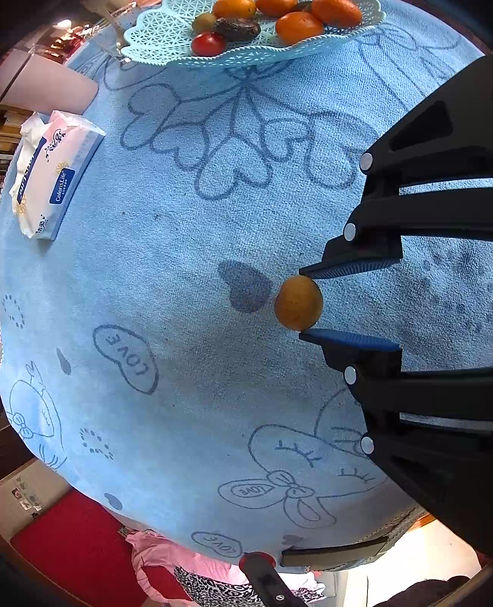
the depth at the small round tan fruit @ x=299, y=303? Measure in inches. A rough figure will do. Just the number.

4

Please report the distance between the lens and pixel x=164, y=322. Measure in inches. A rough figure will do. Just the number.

7

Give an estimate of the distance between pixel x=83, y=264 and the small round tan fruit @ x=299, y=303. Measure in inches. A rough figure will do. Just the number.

8

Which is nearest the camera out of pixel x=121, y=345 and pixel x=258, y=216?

pixel x=258, y=216

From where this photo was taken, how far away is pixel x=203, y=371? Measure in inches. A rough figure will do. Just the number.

7

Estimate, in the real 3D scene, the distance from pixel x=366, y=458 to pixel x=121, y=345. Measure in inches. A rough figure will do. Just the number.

9

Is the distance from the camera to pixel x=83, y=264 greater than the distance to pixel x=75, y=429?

No

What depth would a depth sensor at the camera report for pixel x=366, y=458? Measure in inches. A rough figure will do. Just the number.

6

